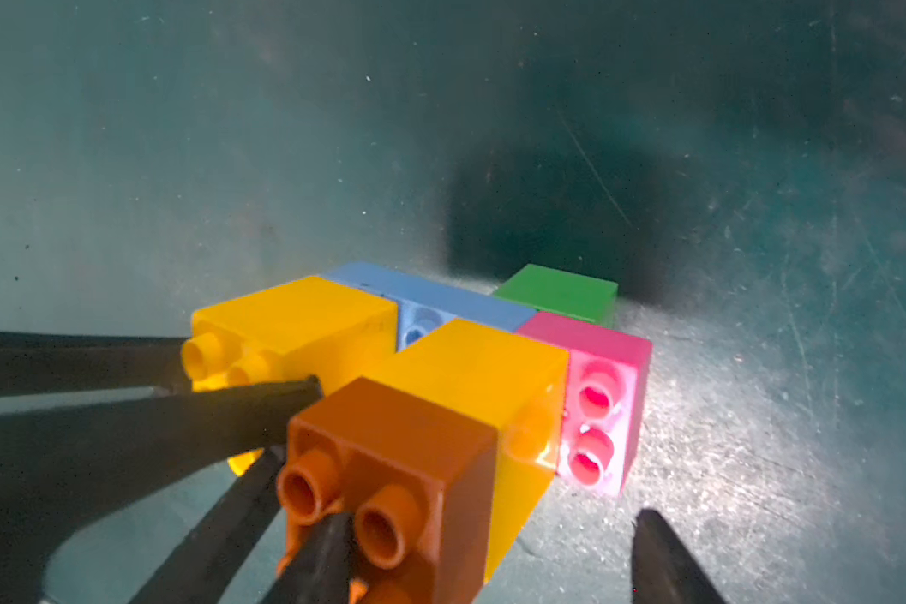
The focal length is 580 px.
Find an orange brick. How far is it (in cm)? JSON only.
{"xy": [393, 460], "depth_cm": 8.7}
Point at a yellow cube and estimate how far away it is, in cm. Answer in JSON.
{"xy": [495, 374], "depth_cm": 11.4}
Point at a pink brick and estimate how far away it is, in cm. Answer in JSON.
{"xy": [610, 356], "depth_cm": 12.5}
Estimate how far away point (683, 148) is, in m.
0.177
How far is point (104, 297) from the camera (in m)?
0.284
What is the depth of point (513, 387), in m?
0.110
